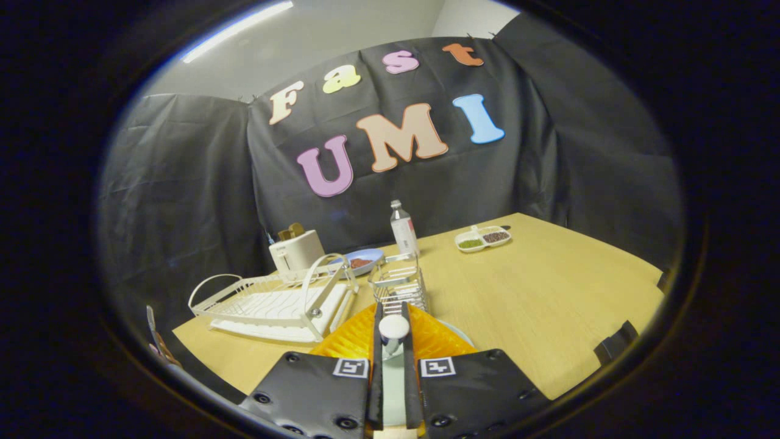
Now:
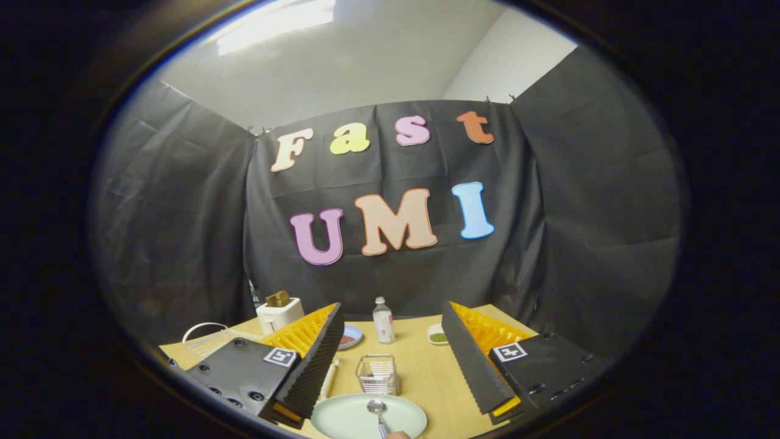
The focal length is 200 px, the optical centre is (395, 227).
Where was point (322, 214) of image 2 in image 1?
[326, 145]
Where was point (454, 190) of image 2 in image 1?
[455, 102]
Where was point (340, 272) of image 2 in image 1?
[354, 199]
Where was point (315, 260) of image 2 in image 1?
[328, 191]
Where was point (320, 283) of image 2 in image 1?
[336, 215]
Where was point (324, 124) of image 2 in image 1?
[312, 74]
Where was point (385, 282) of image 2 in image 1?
[403, 200]
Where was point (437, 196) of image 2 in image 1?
[439, 109]
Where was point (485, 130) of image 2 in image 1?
[473, 56]
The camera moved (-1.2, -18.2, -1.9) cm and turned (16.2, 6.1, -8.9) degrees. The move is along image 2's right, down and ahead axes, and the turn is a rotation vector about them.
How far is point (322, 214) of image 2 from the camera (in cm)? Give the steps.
In image 1: (326, 145)
Lens distortion: too large to triangulate
Depth ≈ 93.9 cm
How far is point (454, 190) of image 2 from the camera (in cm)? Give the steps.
In image 1: (455, 102)
Lens distortion: too large to triangulate
Depth ≈ 90.5 cm
